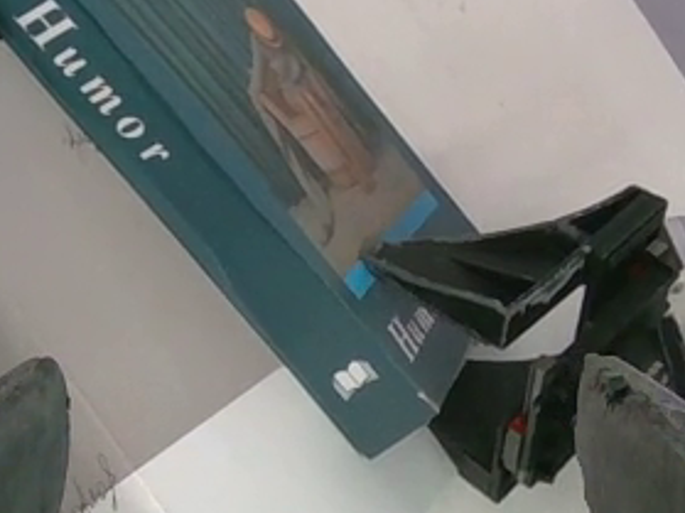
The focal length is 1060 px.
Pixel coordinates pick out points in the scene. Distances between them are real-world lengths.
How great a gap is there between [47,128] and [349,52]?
0.815ft

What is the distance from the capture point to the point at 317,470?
402 millimetres

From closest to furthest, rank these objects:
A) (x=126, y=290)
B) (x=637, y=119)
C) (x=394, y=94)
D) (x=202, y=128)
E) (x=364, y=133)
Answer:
(x=126, y=290) < (x=202, y=128) < (x=364, y=133) < (x=394, y=94) < (x=637, y=119)

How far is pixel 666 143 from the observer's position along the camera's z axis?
2.385 ft

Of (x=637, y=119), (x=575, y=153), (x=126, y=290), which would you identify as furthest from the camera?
(x=637, y=119)

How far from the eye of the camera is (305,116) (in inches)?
19.07

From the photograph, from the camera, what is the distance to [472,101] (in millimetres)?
646

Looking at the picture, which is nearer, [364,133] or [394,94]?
[364,133]

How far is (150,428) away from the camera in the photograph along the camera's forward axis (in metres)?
0.347

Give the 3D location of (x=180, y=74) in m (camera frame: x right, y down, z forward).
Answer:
(-0.065, -0.073, 0.423)

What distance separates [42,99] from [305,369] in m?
0.148

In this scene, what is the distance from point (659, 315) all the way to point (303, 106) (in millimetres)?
183

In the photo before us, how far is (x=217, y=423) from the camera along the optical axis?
374mm

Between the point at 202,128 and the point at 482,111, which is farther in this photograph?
the point at 482,111

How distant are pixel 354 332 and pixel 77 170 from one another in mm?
123

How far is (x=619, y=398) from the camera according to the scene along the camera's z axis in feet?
0.421

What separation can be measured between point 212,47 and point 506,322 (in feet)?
0.570

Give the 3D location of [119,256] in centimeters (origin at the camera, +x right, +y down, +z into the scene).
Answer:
(-8.3, 0.0, 38.8)

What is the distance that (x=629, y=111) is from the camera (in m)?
0.722

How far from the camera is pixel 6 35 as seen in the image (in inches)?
16.38

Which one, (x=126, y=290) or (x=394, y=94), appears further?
(x=394, y=94)

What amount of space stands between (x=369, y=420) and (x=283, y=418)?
0.035 m

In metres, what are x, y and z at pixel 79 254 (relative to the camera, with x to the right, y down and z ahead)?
(-0.093, -0.001, 0.373)
